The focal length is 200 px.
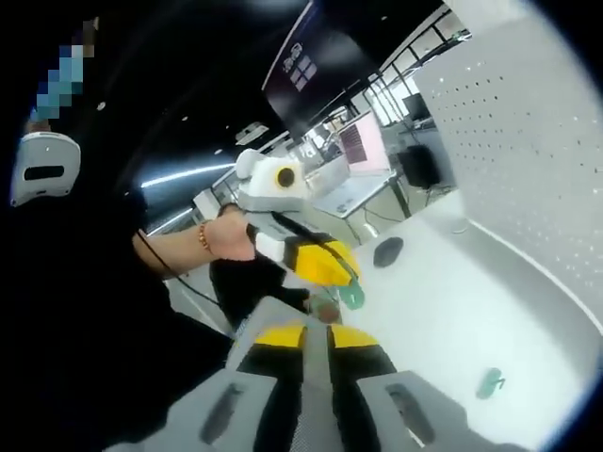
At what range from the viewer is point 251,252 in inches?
10.26

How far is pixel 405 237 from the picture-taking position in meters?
0.510

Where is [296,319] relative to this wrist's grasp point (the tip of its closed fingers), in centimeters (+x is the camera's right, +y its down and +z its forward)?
(-4.3, 9.7, 19.1)

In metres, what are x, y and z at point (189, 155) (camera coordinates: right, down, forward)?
(-2.757, -1.670, 3.551)

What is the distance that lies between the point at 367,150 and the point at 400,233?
1.178 ft

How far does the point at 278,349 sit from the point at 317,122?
0.796 m

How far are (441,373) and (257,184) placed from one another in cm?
34.6

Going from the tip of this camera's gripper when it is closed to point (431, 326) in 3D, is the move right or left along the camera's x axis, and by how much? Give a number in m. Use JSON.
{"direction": "right", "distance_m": 0.182}

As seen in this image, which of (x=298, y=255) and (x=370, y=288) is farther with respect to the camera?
(x=370, y=288)

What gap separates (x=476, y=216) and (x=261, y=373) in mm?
492

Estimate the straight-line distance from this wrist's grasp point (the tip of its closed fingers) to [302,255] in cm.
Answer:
5.2

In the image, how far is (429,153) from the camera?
2108 millimetres

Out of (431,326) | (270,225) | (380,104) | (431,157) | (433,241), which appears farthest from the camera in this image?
(380,104)

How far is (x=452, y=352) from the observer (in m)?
0.198

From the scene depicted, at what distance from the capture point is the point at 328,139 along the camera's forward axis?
4658 millimetres

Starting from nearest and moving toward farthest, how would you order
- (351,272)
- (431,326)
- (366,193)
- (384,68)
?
(351,272) → (431,326) → (366,193) → (384,68)

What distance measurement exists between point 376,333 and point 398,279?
13.8cm

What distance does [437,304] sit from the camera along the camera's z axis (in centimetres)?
28.8

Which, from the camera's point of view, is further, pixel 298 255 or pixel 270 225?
pixel 270 225

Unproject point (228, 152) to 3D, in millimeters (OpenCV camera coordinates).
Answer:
(-2385, -2197, 4851)

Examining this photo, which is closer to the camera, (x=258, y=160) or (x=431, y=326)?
(x=258, y=160)

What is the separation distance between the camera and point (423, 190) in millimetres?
2418

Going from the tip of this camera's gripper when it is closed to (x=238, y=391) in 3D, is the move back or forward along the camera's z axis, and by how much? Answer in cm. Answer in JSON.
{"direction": "back", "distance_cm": 8.0}

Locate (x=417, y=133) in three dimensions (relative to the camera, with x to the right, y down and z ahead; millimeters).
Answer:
(1372, -1306, 2168)

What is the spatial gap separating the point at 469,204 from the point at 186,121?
3.786 m

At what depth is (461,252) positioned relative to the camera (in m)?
0.342

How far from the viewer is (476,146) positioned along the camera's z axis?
240mm
